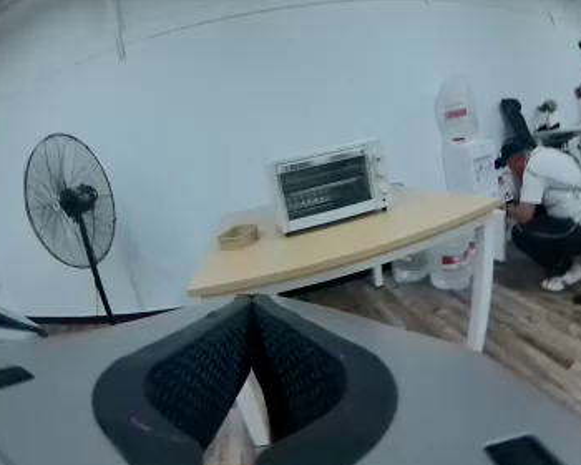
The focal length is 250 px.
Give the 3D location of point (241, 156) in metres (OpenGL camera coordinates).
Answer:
(-0.328, 0.508, -1.622)

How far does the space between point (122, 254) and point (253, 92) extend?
5.156ft

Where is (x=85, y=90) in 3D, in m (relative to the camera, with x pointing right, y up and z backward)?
(-1.524, 0.995, -1.281)

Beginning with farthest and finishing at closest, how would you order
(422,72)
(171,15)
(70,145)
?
(422,72)
(171,15)
(70,145)

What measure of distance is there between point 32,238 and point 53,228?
3.134 feet

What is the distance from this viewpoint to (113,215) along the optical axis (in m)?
1.24

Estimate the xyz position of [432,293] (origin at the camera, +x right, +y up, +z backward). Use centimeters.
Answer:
(94.4, -42.9, -164.3)

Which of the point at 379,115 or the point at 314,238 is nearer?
the point at 314,238

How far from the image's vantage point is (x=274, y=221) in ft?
3.74

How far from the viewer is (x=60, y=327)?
178.8 centimetres

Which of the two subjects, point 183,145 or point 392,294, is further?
point 392,294

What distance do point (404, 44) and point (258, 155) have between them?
151.2 cm

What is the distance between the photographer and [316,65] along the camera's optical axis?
1.54 meters

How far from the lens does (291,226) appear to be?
2.861 feet

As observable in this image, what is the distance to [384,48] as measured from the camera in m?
1.59

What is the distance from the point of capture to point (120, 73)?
1304 millimetres

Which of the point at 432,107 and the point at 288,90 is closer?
the point at 288,90

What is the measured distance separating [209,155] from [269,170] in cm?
96.2

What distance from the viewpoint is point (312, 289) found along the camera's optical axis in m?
2.05

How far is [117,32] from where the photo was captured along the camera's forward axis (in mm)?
1194

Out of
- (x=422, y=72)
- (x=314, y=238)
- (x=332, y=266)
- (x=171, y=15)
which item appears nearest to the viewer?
(x=332, y=266)

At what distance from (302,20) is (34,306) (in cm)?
347.2

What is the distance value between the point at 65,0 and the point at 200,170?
1970 mm
